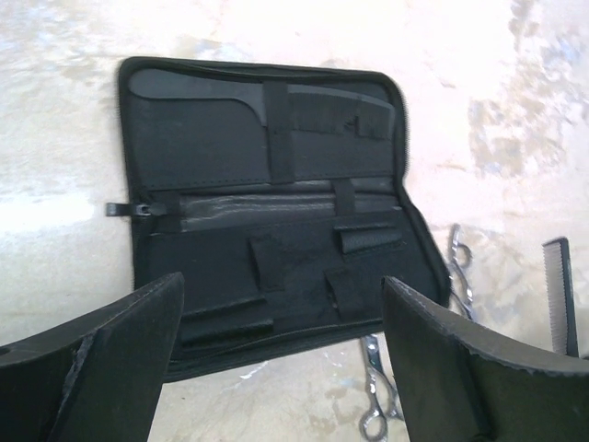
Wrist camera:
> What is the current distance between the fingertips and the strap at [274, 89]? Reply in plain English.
6.8 inches away.
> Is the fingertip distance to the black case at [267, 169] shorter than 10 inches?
Yes
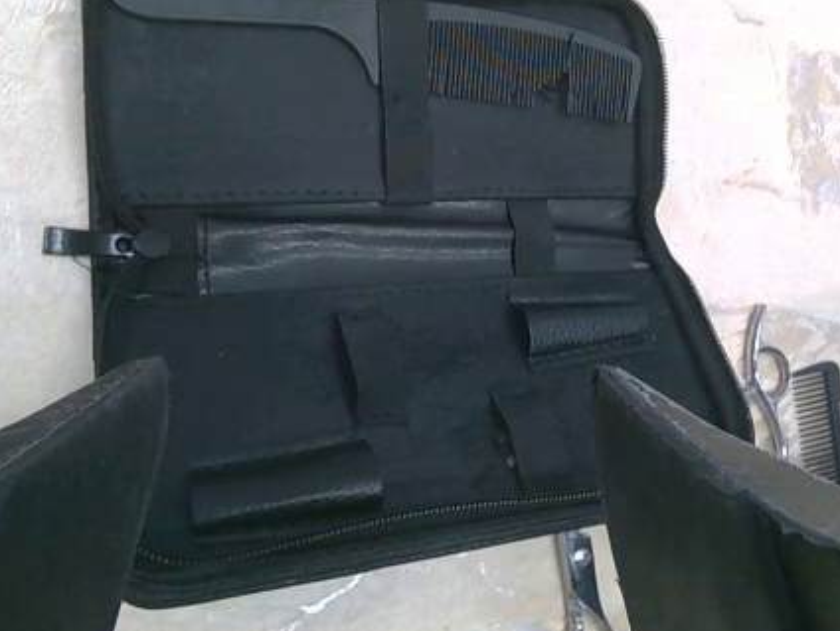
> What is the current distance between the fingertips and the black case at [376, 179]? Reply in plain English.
5.5 inches away.
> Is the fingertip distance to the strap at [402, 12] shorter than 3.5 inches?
No
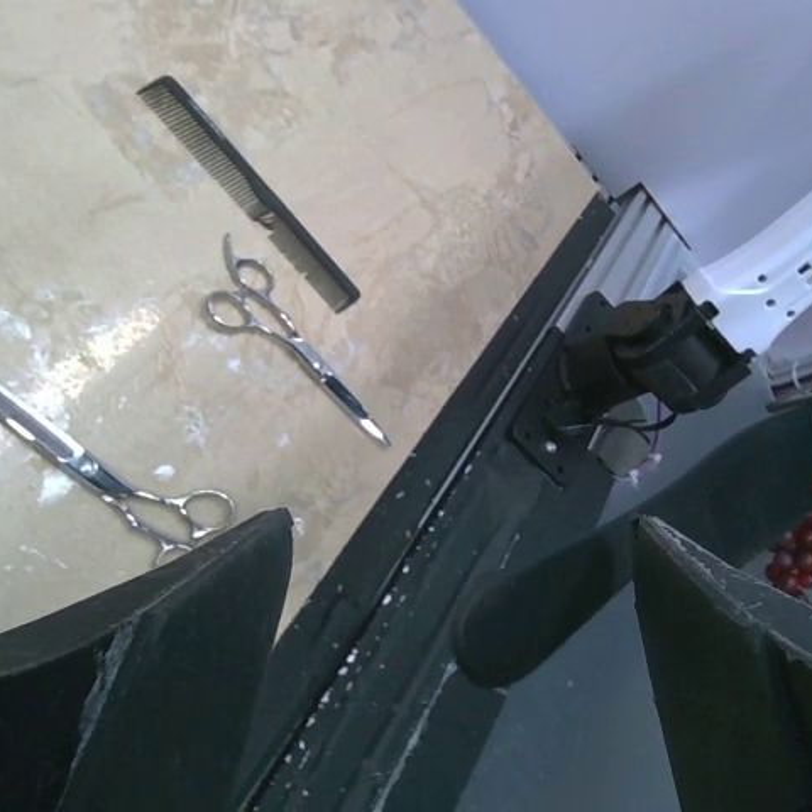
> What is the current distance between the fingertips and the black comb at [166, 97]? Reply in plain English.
15.8 inches away.
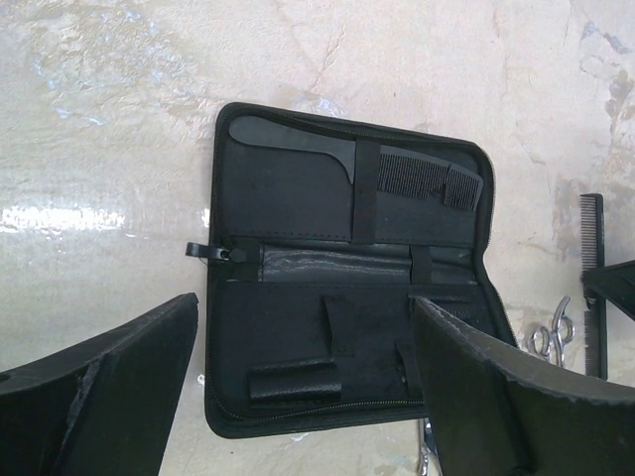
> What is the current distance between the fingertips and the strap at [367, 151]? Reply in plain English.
6.6 inches away.
